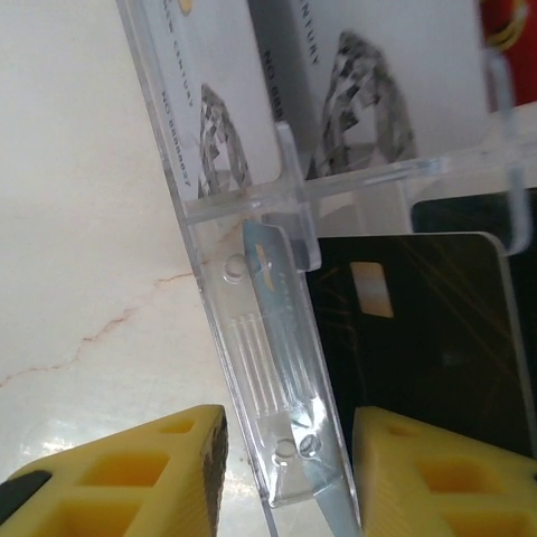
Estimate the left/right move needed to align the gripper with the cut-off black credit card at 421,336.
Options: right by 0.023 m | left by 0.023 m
right by 0.023 m

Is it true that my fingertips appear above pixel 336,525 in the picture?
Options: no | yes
yes

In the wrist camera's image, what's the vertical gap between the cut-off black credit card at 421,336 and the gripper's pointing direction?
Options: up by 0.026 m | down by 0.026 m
up by 0.026 m

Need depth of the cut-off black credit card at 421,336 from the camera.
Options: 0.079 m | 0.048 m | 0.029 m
0.079 m

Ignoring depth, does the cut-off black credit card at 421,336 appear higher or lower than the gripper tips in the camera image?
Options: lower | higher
higher

